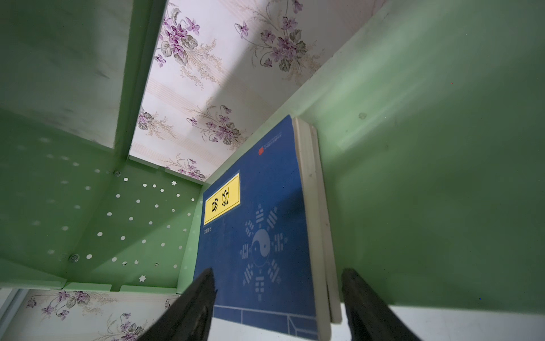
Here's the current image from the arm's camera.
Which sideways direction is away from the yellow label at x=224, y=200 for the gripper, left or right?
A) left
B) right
B) right
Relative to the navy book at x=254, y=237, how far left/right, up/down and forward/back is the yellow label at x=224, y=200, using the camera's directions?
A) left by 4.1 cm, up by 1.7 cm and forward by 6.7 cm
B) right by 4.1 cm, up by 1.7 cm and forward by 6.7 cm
A) left by 4.1 cm, up by 1.7 cm and forward by 6.7 cm
